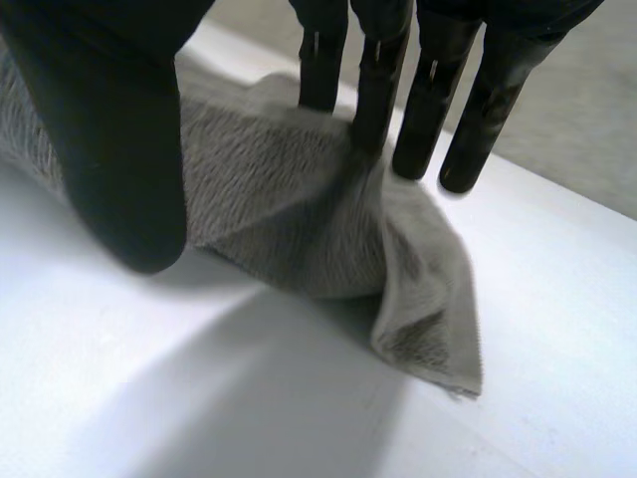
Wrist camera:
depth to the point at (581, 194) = 59.1 centimetres.
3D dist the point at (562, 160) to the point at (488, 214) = 20.1 centimetres.
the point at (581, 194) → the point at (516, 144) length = 12.2 centimetres.
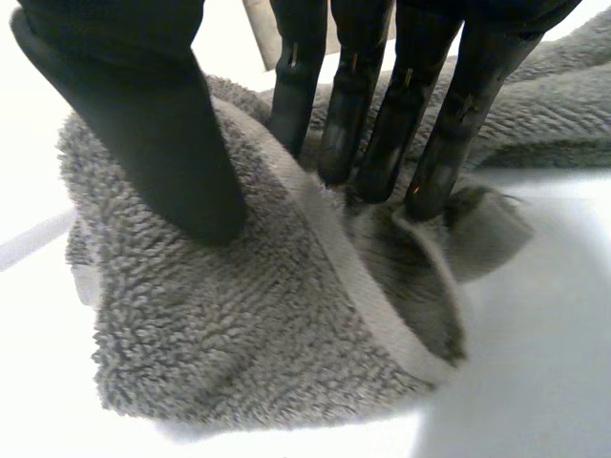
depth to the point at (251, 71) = 83.5 centimetres.
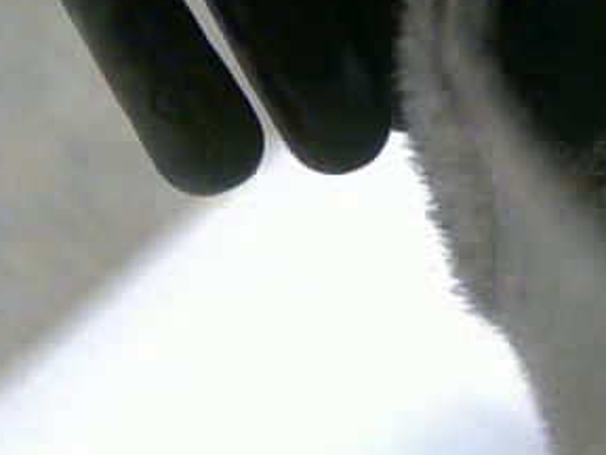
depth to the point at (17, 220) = 67.8 centimetres.
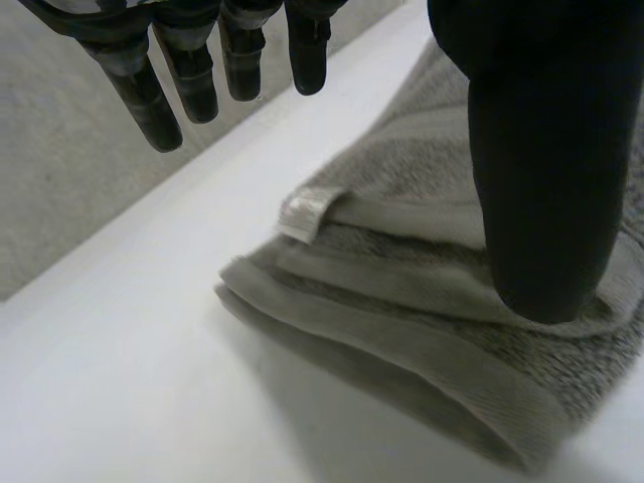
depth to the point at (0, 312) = 52.8 centimetres.
